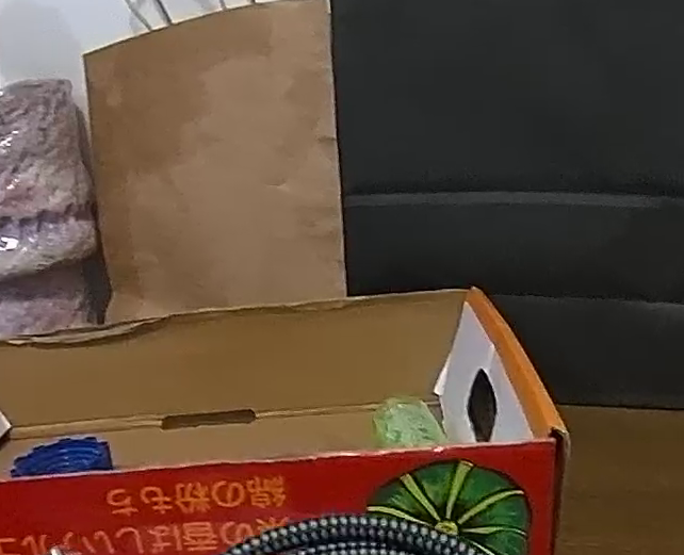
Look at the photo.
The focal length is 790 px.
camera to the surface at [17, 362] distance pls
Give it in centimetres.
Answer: 47.3 cm or so.
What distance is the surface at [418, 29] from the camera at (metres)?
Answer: Somewhere near 0.456 m.
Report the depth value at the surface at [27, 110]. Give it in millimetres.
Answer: 554 mm.
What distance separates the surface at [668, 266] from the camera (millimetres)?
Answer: Approximately 434 mm.
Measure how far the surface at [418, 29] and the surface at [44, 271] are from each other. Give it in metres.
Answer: I'd say 0.329 m.
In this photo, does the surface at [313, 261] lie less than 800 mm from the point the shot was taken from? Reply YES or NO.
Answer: YES.
